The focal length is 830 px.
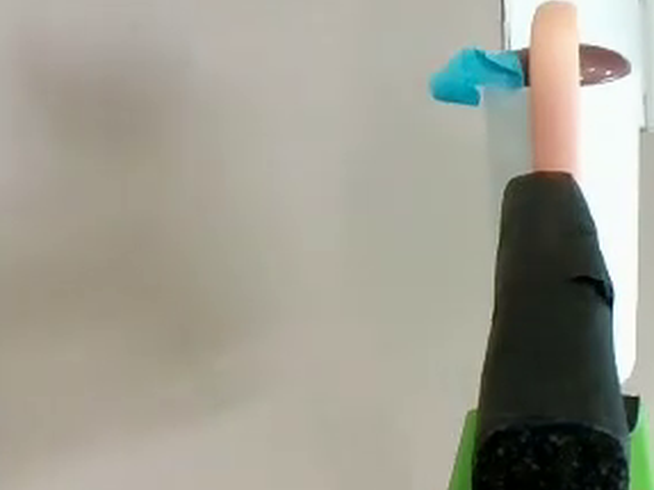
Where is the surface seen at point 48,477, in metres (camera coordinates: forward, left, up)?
(0.278, 0.101, -0.082)

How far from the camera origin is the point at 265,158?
1.148 ft

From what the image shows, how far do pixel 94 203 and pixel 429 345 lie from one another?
21.0 cm

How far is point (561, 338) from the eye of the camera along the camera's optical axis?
0.365ft

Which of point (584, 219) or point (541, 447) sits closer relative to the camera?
point (541, 447)

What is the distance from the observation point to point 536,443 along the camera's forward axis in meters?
0.096

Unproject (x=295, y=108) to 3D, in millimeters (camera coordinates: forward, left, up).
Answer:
(361, 15, 60)

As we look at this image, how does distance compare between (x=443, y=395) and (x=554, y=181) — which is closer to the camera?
(x=554, y=181)

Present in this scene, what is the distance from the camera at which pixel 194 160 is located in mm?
323

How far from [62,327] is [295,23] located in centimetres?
16.8

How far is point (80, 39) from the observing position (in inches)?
11.17

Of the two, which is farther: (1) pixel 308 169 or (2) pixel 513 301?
(1) pixel 308 169

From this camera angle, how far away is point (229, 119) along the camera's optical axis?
335 mm

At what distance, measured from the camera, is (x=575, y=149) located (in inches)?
7.00

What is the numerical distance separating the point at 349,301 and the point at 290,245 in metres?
0.047

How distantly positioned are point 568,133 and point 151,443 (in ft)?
0.681

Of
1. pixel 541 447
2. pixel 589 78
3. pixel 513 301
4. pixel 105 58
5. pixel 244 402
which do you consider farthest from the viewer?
pixel 244 402

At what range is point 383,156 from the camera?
0.405 m

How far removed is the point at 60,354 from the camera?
0.927 ft

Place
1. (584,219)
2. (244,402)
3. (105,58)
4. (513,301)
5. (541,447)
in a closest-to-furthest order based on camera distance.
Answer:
(541,447) → (513,301) → (584,219) → (105,58) → (244,402)

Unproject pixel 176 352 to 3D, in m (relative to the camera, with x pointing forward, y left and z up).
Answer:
(0.319, 0.059, -0.042)

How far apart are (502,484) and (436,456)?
0.357m
